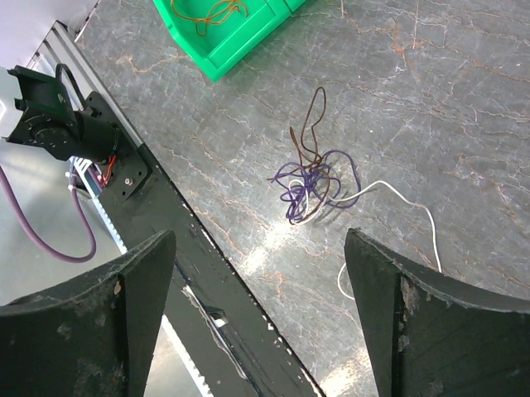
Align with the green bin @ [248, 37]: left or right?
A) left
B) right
A) left
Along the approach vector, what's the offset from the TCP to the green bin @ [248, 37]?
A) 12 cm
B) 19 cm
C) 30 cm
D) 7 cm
C) 30 cm
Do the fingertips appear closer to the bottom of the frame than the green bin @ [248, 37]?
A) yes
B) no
A) yes
